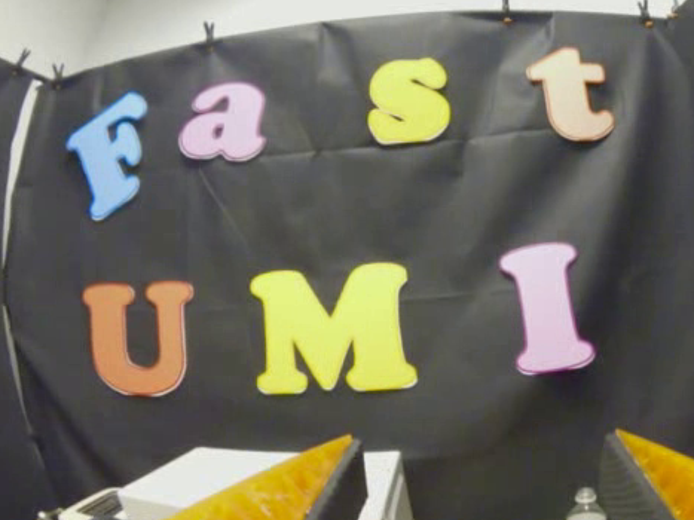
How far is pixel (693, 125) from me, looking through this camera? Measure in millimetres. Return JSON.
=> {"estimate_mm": 835}
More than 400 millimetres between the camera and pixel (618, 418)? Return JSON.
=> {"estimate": true}
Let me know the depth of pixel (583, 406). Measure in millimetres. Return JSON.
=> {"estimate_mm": 826}
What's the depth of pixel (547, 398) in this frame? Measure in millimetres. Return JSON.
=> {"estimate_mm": 844}
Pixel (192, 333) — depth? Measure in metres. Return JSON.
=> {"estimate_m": 1.032}
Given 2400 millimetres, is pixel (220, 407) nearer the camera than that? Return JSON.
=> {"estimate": true}
